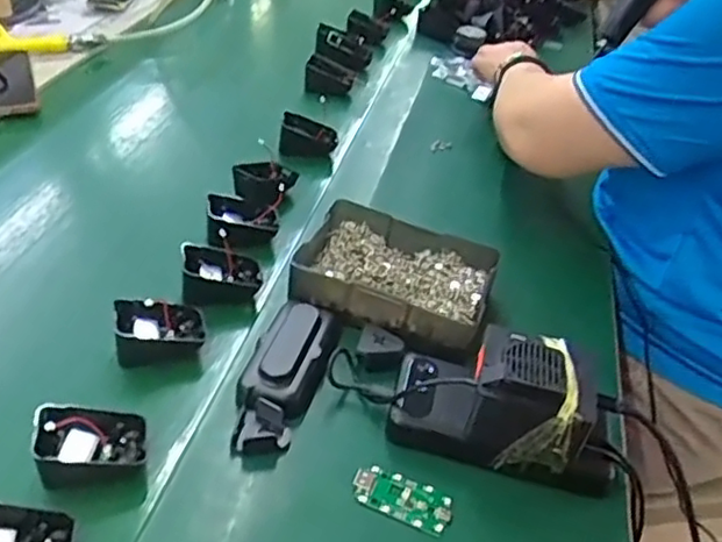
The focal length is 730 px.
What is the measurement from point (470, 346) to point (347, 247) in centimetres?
15.4

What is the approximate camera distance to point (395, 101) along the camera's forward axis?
999mm

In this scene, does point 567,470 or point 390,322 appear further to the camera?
point 390,322

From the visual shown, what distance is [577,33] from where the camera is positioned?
53.23 inches

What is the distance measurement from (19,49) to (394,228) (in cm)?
62.6

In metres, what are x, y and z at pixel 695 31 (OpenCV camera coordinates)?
(0.289, -0.206, 0.627)

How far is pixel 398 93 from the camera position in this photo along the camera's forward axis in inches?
40.26

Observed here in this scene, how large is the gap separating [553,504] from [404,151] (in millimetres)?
488

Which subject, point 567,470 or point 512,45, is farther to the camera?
point 512,45

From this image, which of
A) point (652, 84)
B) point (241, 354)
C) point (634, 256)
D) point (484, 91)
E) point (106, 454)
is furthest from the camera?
point (484, 91)

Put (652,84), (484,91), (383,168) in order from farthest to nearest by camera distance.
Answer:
1. (484,91)
2. (383,168)
3. (652,84)

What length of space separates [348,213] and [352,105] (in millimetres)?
353

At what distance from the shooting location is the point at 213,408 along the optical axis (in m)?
0.518

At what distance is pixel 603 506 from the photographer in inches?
19.89

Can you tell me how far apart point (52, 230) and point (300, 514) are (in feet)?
1.240

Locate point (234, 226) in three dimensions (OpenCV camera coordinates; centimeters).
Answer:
(-11.7, -4.1, 66.9)

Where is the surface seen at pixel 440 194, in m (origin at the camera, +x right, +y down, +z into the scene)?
(0.094, -0.090, 0.861)

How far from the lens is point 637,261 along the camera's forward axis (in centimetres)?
76.1

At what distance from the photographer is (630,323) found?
29.43 inches

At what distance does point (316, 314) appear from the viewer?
571 millimetres

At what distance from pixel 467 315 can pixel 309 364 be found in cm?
14.1

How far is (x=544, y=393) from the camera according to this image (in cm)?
46.5

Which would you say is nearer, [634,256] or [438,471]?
[438,471]
